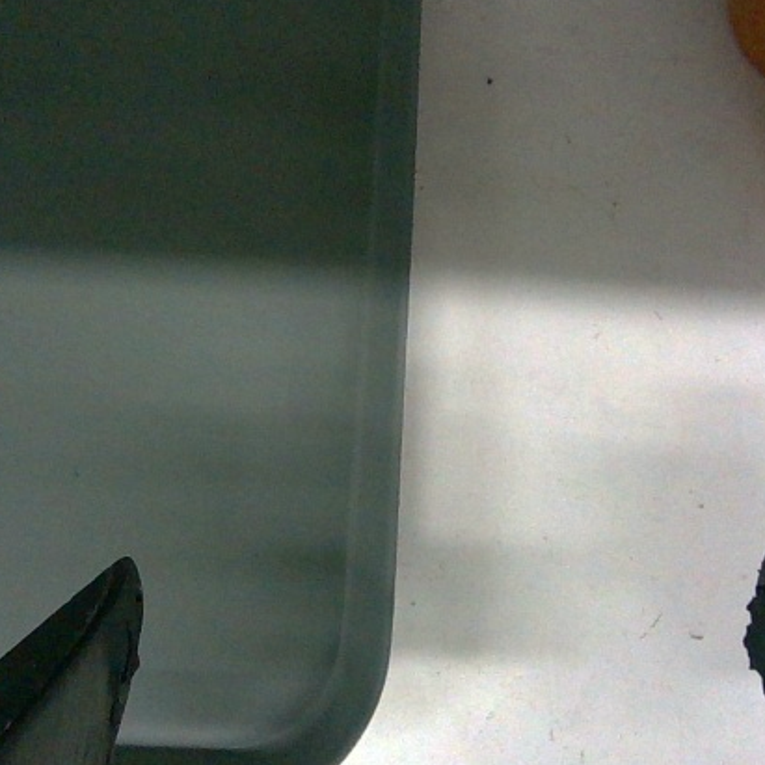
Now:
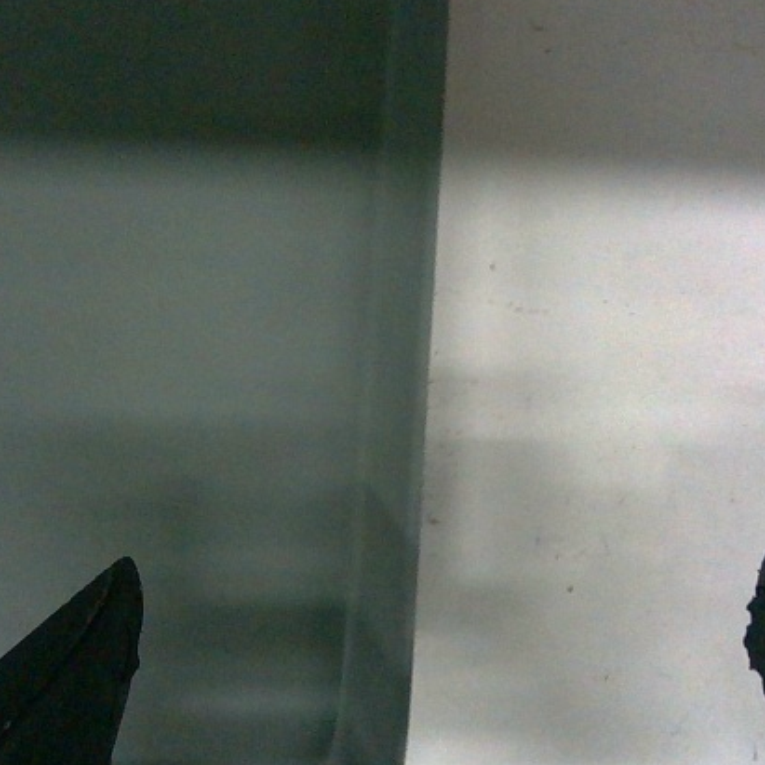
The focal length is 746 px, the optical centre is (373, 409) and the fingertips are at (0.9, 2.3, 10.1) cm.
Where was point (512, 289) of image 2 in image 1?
[468, 344]
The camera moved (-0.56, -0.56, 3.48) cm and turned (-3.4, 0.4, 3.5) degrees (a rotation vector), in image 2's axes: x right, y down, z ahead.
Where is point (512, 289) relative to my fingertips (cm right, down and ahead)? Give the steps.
In image 1: (468, 344)
Lens distortion: small
Corrected for the turn = (468, 344) rotated by (3.4, -0.4, -3.5) degrees = (458, 294)
Parallax in x = 458 - 512 = -54 px
Pixels from centre = 458 - 373 = 85 px
Depth = (focal length * move right - pixels from centre * move ahead) / parallax = (746 * (-0.56) - 85 * 3.48) / (-54) = (-417.76 - 295.8) / (-54) = -713.56 / (-54) = 13.2 cm
Right of the camera = (x - centre x) * depth / focal length = (512 - 373) * 13.2 / 746 = 2.5 cm
Down from the camera = (y - centre y) * depth / focal length = (289 - 409) * 13.2 / 746 = -2.1 cm
Offset = (right, down, depth) - fingertips = (2.5, -2.1, 13.2) - (0.9, 2.3, 10.1) = (1.6, -4.4, 3.1) cm
Is that point where the fingertips would close? no
